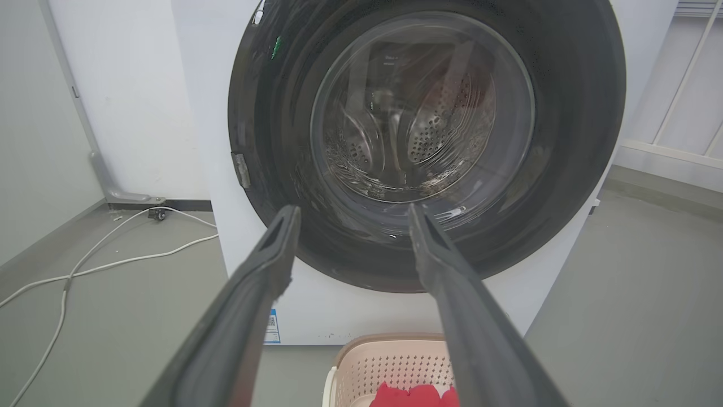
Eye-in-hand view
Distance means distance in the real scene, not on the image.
**Question:** Work out how far point (105, 110) is from point (313, 262). Roughly is fine. Answer in a sentence.
**Answer:** It's about 101 centimetres.

**Question:** If I drew a straight line from point (560, 170) to point (204, 134), how long would it be? Roughly is fine. Answer in a sentence.
**Answer:** I'd say 49 centimetres.

**Question:** Along the viewing direction, how far away is point (305, 197)? Roughly is fine. Answer in a sentence.
**Answer:** I'd say 40 centimetres.

**Question:** Roughly how far is point (660, 160) from point (395, 116) in the actual scene? Roughly is fine. Tell me briefly.
**Answer:** Estimated: 177 centimetres.

**Question:** Point (313, 262) or point (660, 160), farther from camera? Answer in a sentence.
**Answer:** Point (660, 160) is further away.

**Question:** Going by depth from the camera, is point (560, 170) the nearer one relative to point (105, 110)?
**Answer:** yes

